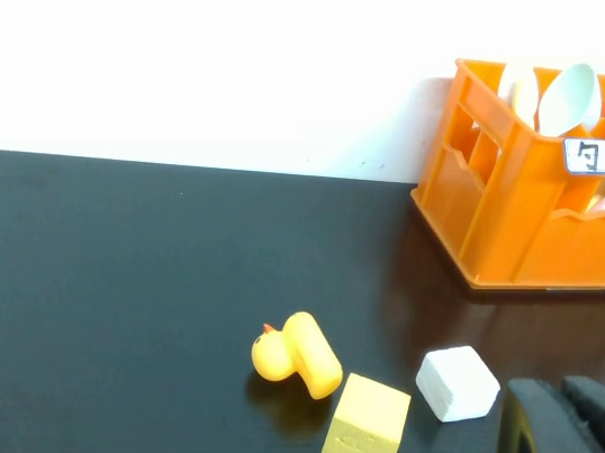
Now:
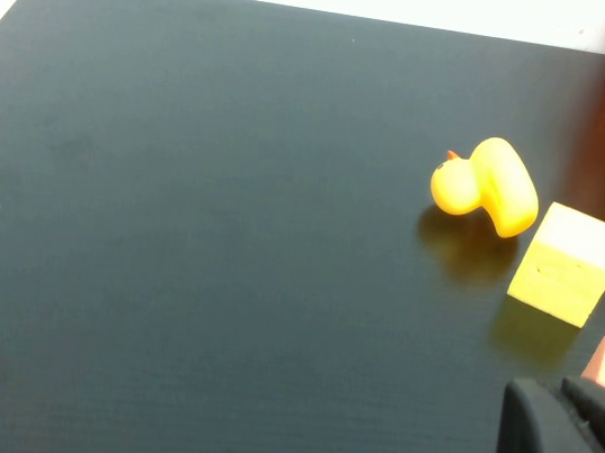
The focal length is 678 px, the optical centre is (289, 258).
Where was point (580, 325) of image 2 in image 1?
out of view
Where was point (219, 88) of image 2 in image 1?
[52, 265]
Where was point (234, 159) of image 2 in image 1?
[67, 347]
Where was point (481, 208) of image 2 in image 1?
[296, 373]
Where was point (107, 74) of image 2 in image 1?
out of view
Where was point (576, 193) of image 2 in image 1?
[379, 338]
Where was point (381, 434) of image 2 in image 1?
out of view
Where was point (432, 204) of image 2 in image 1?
[254, 370]
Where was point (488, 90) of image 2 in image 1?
[304, 235]
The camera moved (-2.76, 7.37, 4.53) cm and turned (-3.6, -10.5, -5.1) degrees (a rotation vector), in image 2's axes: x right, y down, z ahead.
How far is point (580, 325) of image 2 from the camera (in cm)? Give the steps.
Same point in image 1: out of view, so can't triangulate
Estimated depth ≈ 31.8 cm
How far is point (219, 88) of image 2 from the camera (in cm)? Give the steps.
Same point in image 1: (52, 265)
Lens distortion: small
With the camera's turn undone = (52, 265) rotated by (3.6, 10.5, 5.1) degrees = (186, 208)
Parallax in y = 208 - 88 = 120 px
Pixels from centre = 208 - 258 = -50 px
Depth = (focal length * move down - pixels from centre * move ahead) / parallax = (678 * 7.37 - (-50) * 4.53) / 120 = (4996.86 - (-226.5)) / 120 = 5223.36 / 120 = 43.5 cm
